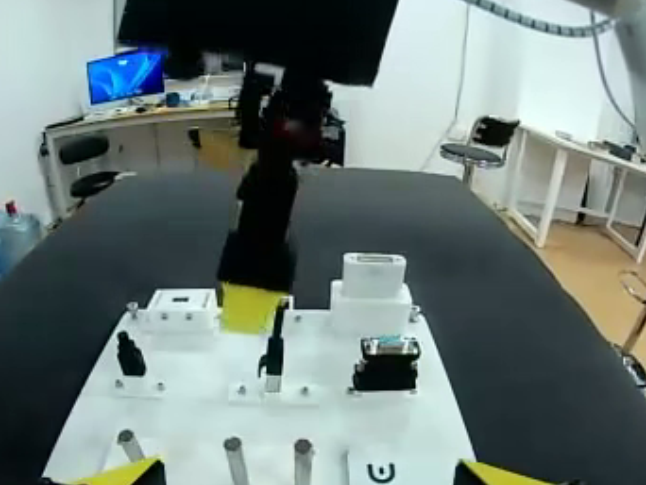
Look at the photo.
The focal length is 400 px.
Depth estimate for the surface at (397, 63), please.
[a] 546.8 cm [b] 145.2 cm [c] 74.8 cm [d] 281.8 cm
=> [d]
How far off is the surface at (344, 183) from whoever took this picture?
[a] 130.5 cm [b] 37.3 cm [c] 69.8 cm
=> [c]
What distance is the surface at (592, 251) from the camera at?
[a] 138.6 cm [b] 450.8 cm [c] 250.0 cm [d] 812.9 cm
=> [c]
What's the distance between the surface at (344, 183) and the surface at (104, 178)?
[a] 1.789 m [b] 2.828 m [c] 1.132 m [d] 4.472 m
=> [a]
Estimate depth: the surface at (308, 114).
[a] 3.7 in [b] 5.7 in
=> [b]
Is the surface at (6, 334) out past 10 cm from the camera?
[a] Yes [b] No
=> [a]
